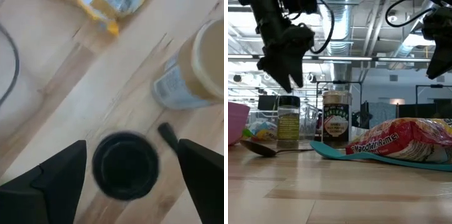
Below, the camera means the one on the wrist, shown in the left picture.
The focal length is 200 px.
Before I do anything, I need to know how wide the black lid at (125, 165) is.
[A] 43 mm
[B] 28 mm
[C] 19 mm
[D] 12 mm
Answer:
[A]
Quick one: depth of the black lid at (125, 165)?
[A] 243 mm
[B] 127 mm
Answer:
[B]
